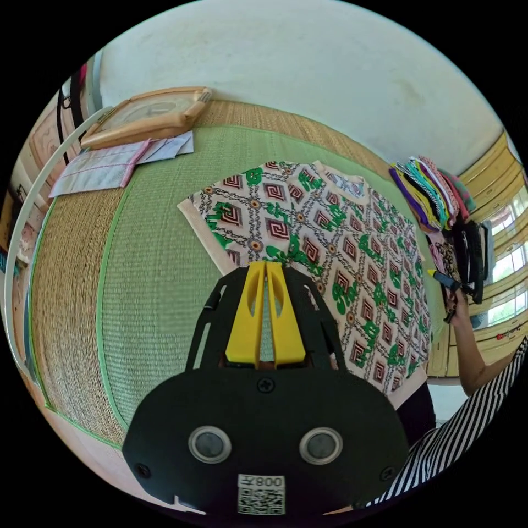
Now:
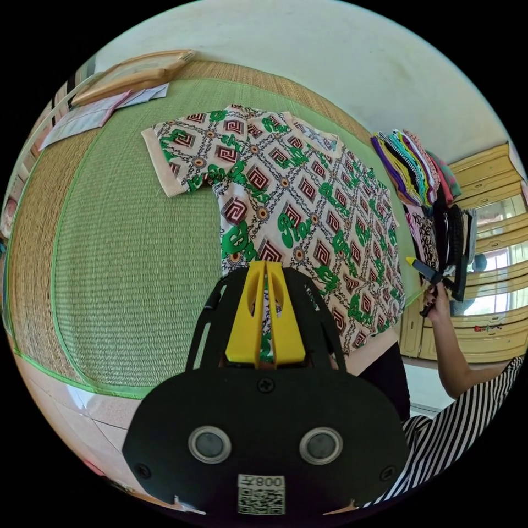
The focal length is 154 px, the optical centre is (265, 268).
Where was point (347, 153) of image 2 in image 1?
[373, 193]
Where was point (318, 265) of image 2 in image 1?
[365, 323]
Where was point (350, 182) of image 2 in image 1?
[380, 228]
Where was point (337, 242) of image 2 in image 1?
[377, 294]
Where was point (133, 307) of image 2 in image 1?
hidden
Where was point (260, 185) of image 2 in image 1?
[313, 257]
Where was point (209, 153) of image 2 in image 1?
[261, 231]
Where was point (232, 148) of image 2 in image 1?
[281, 220]
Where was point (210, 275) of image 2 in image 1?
hidden
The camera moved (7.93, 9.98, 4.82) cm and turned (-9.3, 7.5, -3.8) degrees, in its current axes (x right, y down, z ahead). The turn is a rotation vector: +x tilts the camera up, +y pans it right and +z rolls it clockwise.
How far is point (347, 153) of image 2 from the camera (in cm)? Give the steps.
Same point in image 1: (373, 193)
Lens distortion: too large to triangulate
Depth by eye ≈ 49.4 cm
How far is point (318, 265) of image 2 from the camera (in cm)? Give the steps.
Same point in image 1: (365, 323)
Lens distortion: too large to triangulate
Depth by eye ≈ 33.0 cm
